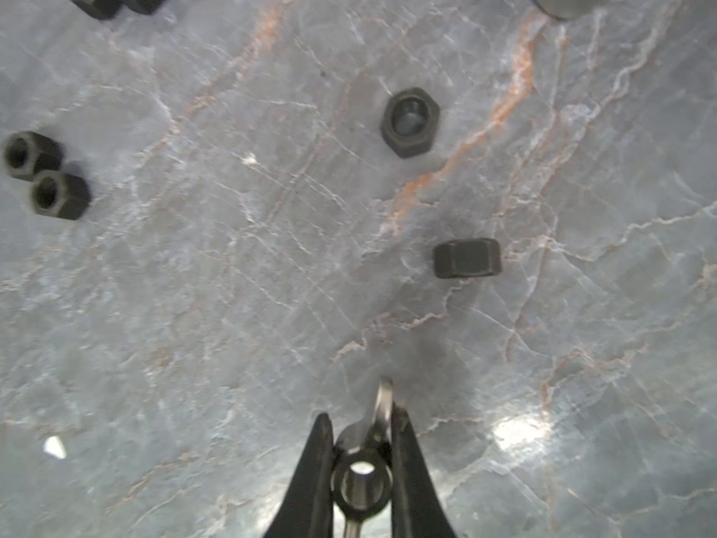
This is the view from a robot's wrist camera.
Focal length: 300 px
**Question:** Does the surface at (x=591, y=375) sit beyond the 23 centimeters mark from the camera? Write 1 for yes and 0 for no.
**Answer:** 0

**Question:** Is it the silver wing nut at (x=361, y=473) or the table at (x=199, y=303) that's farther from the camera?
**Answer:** the table

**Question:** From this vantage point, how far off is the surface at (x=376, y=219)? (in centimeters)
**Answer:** around 12.6 centimeters

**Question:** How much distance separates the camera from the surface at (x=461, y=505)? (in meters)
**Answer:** around 0.118 meters

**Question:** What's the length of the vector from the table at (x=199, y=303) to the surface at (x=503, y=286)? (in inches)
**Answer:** around 5.2 inches

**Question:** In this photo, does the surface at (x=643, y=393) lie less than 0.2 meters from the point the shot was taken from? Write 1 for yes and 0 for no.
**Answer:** 1

